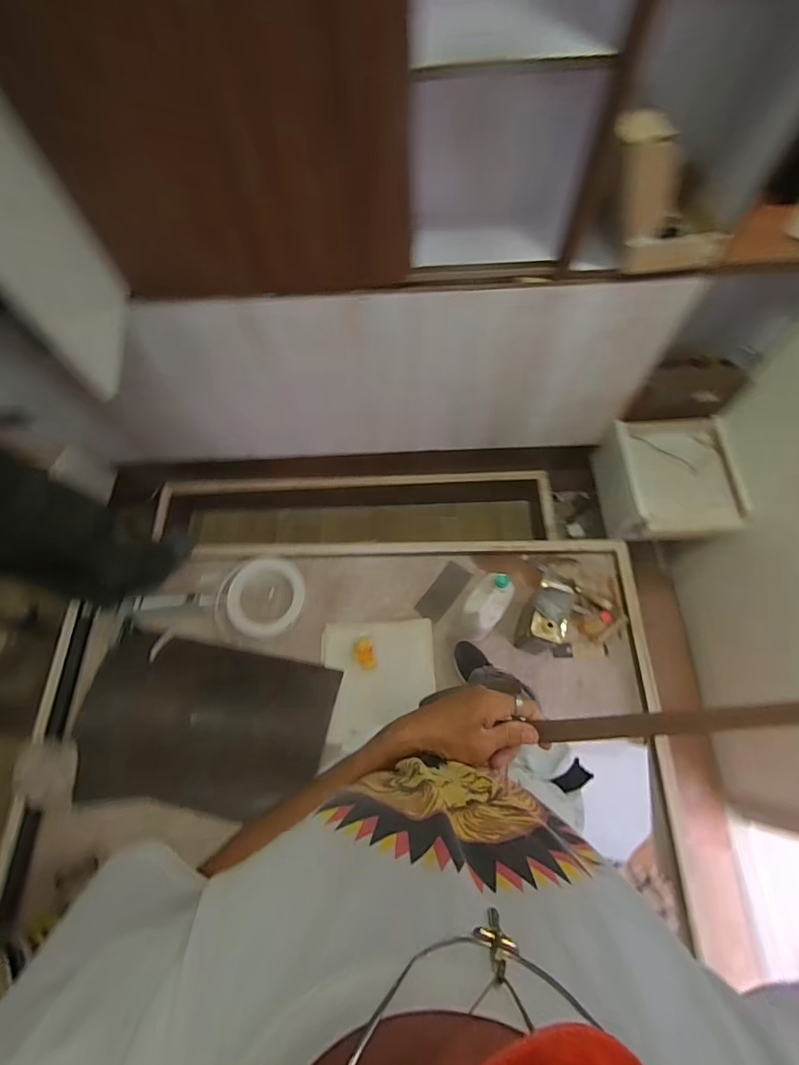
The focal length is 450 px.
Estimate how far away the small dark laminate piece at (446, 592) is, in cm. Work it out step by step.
Endpoints: (463, 566), (422, 618)
Real span ≈ 21.5 cm
Span in the image = √((463 − 422)² + (618 − 566)²) = 66 px
Depth = focal length × real span ÷ span in the image = 450 × 21.5 ÷ 66 = 146.6 cm
